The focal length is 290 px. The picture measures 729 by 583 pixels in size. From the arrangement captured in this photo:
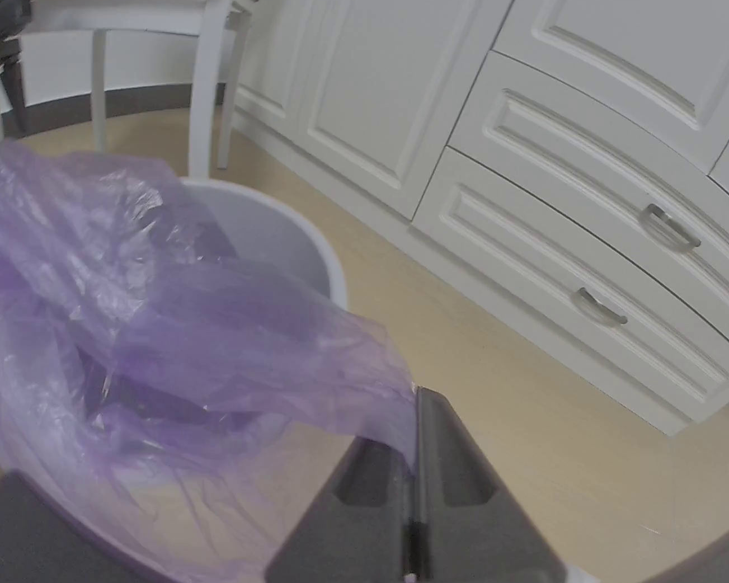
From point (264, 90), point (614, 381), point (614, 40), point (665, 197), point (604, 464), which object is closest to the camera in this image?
point (614, 40)

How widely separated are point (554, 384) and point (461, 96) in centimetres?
56.8

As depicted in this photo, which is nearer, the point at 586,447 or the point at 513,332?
the point at 586,447

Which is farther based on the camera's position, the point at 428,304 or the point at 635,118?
the point at 428,304

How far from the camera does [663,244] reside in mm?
304

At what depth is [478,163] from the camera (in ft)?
1.46

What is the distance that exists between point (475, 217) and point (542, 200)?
5.02 inches

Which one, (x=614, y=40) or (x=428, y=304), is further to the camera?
(x=428, y=304)

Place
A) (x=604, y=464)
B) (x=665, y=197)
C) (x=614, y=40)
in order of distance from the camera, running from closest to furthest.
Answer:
1. (x=614, y=40)
2. (x=665, y=197)
3. (x=604, y=464)

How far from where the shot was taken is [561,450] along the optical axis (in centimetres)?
39.3

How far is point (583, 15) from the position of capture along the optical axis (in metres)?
0.22

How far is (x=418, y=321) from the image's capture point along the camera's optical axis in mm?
524

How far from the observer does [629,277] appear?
0.36 meters

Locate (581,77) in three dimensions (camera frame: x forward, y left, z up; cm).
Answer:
(27.6, -31.2, 30.5)

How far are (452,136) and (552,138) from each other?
6.83 inches

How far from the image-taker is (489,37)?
0.32 m

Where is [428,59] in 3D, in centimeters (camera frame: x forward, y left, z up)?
(40.2, -10.4, 40.7)

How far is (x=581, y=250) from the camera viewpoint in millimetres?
400

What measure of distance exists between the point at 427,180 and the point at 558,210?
0.819 ft

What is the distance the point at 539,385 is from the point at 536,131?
453mm

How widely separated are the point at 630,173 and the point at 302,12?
0.78 meters

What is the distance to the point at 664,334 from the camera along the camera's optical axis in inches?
14.07

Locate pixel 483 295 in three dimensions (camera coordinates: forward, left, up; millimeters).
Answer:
(571, -244, -13)
